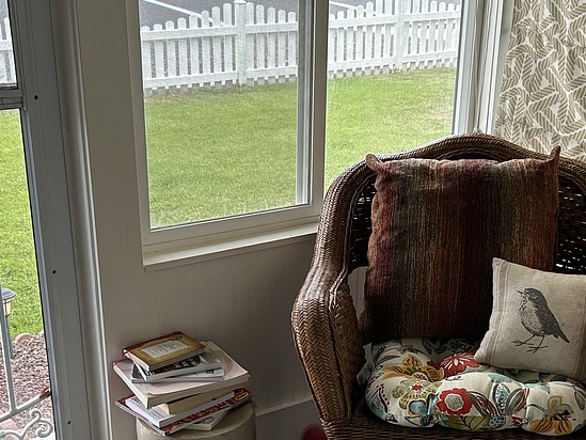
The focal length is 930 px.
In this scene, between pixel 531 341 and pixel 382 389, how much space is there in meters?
0.38

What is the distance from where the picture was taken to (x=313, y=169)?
275 cm

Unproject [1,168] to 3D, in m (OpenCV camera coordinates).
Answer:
(-0.71, -0.12, 2.31)

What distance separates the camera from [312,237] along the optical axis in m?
2.73

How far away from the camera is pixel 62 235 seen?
2.41 m

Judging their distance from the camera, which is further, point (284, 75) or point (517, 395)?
point (284, 75)

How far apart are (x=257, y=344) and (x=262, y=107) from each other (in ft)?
2.25

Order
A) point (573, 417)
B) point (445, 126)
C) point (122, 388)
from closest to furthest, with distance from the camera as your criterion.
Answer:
point (573, 417)
point (122, 388)
point (445, 126)

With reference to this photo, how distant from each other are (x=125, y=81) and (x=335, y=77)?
71 centimetres

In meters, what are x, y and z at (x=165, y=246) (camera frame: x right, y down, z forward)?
(-0.35, 0.07, 2.55)

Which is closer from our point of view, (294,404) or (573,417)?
(573,417)

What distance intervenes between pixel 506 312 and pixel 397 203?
0.40 meters

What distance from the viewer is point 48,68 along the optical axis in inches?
90.3

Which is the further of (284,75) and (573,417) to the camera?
(284,75)

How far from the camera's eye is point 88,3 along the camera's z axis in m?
2.20

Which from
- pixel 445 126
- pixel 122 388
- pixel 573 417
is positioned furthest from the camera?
pixel 445 126

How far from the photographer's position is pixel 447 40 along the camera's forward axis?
294 centimetres

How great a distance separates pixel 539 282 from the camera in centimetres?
228

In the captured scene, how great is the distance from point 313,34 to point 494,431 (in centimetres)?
120

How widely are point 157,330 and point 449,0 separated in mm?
1352

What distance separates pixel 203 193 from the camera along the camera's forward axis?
2.58 m

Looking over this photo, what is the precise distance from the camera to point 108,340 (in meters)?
2.45

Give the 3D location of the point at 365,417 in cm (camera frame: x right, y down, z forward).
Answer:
(17, 47, 218)
